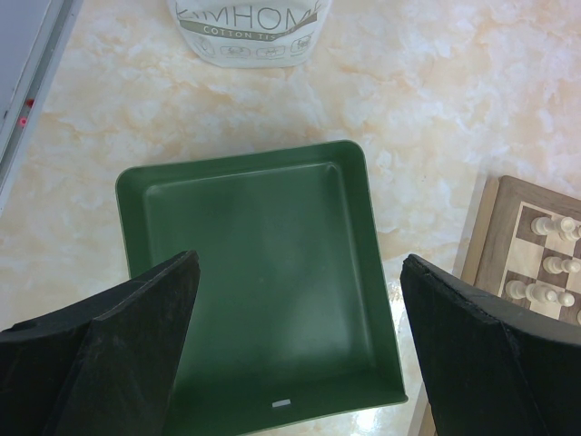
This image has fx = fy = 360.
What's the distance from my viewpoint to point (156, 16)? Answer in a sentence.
The camera is separated from point (156, 16) by 31.4 cm.
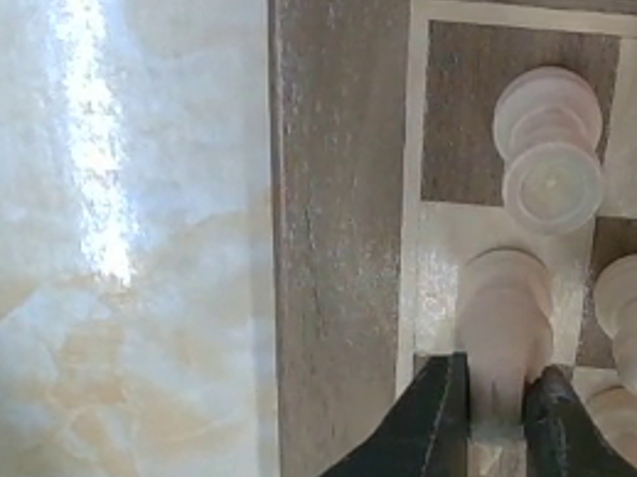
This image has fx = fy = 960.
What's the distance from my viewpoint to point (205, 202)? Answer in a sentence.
The camera is separated from point (205, 202) by 19.9 cm.
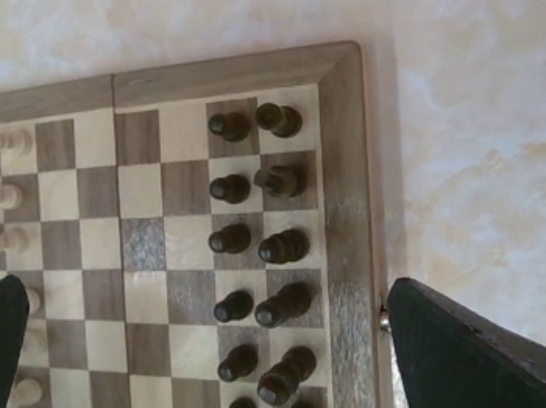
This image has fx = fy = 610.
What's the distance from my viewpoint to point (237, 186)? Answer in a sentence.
The camera is separated from point (237, 186) by 32.3 cm.
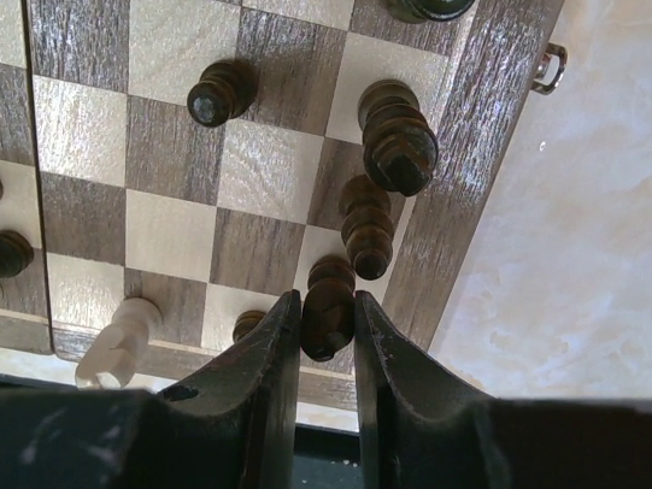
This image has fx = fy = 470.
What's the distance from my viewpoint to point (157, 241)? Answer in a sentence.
The camera is separated from point (157, 241) by 16.4 cm.
